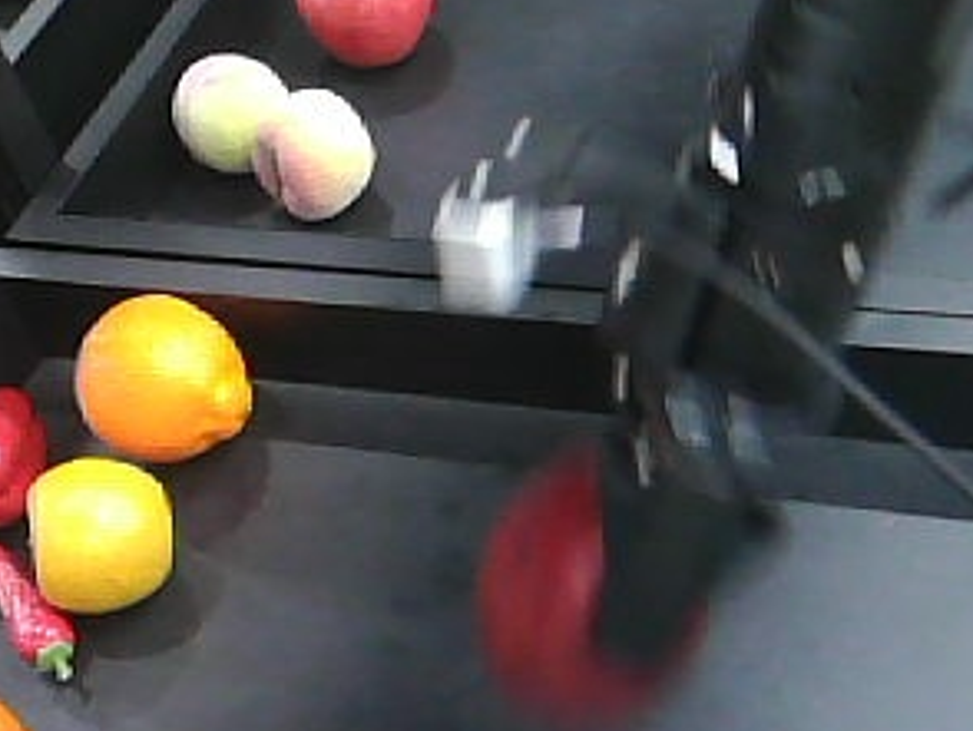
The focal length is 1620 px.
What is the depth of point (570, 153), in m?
0.461
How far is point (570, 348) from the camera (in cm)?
86.8
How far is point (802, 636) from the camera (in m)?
0.777
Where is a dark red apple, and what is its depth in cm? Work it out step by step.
Location: (541, 570)
Endpoints: (509, 506), (634, 713)
Apparent span = sqrt((634 - 509)^2 + (713 - 506)^2) = 242 px
Real span: about 7.7 cm
Depth = focal length * real span / apparent span = 1620 * 7.7 / 242 = 51.5 cm
